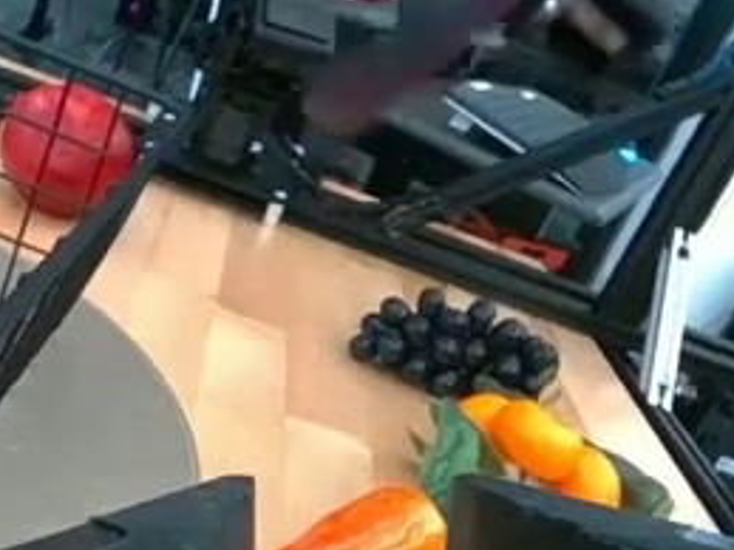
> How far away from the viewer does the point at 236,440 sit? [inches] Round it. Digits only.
18
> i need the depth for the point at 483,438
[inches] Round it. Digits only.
18
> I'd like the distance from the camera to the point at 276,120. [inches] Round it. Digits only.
30
